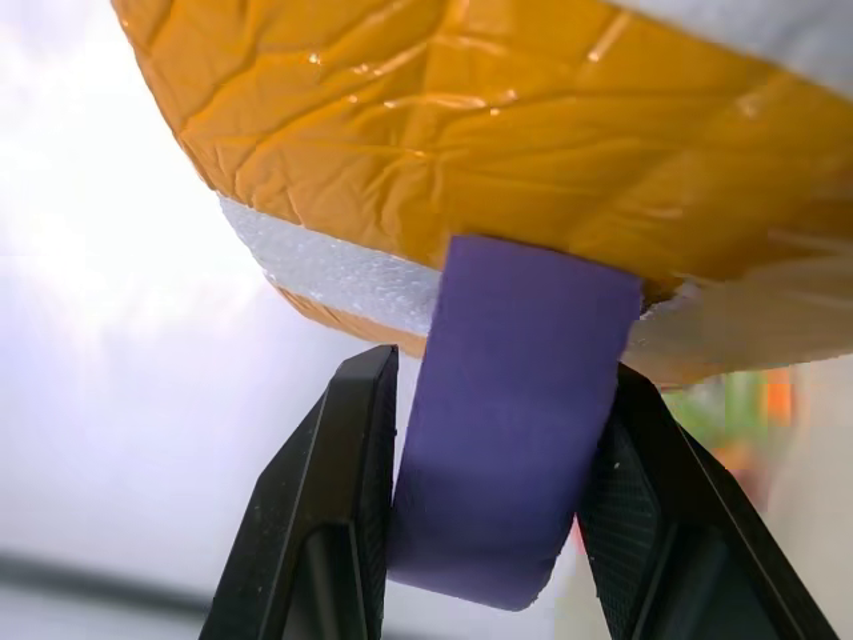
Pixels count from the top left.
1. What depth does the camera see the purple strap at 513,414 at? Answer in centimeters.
7.2 centimeters
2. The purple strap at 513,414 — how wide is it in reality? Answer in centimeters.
2.6 centimeters
